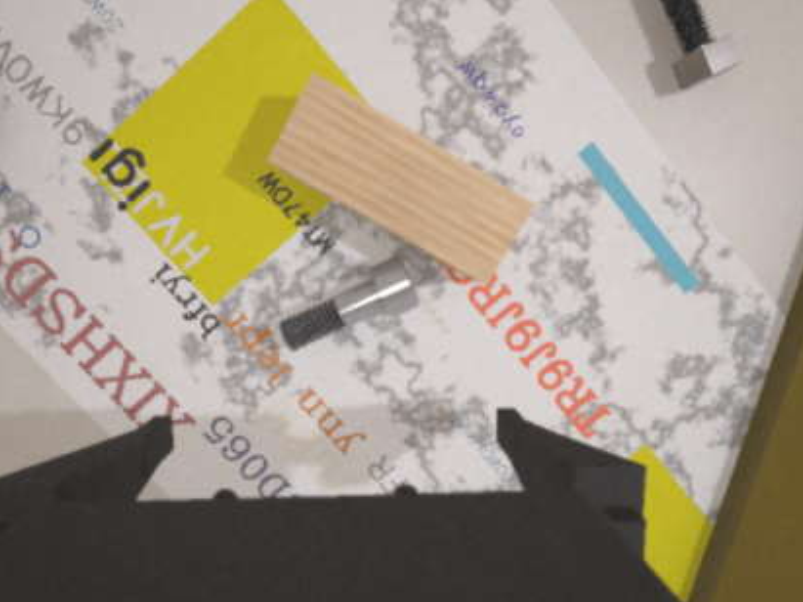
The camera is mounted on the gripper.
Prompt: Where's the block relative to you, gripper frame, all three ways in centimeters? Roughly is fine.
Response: right 2; up 8; back 0

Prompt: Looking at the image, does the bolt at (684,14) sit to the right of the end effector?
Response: yes

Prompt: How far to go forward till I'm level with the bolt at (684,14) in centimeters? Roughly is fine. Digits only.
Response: 1

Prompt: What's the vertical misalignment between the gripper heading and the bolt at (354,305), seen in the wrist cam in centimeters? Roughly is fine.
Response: up 4

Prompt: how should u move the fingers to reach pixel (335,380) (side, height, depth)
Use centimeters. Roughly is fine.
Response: left 0; up 1; forward 2

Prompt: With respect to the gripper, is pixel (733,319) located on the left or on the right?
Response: right

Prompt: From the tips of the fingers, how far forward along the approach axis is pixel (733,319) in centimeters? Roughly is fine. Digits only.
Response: 2

